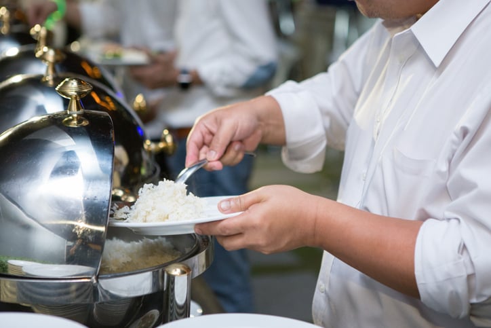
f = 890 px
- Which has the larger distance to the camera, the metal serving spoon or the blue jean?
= blue jean
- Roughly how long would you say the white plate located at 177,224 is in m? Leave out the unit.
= 0.21
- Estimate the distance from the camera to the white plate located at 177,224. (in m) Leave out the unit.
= 1.42
